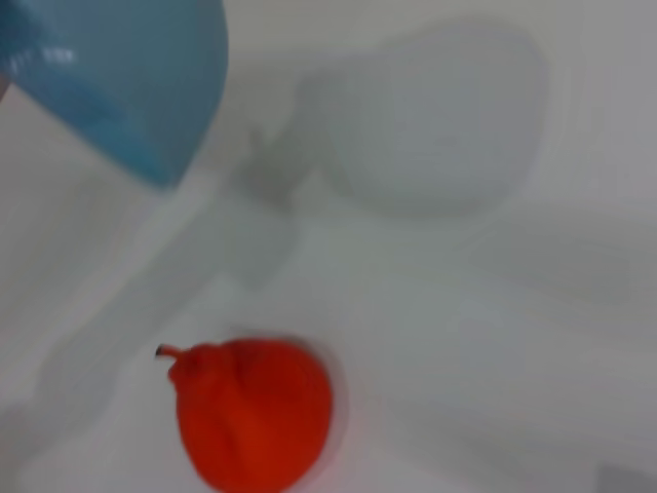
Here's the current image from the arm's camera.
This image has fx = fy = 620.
Now find how far the counter near column 493, row 309 is from the surface at column 43, row 213.
Answer:
17.4 inches.
Estimate the camera's range to the counter near column 493, row 309.
Answer:
11.8 inches.
Checking: how far is the surface at column 43, row 213 from my camera right now?
Answer:
22.5 inches.
How much distance separates the camera from the surface at column 520, row 144?
Answer:
13.0 inches.
Estimate the distance between the camera and the surface at column 440, row 310.
Answer:
12.4 inches.
The surface at column 298, row 286 is how far from the camera?
Answer:
14.6 inches.
Is the surface at column 23, row 156 set back farther from the camera than the surface at column 98, row 317? Answer yes or no.
Answer:
Yes.
How far from the camera would you say the surface at column 159, row 369 is?
Answer:
16.1 inches.
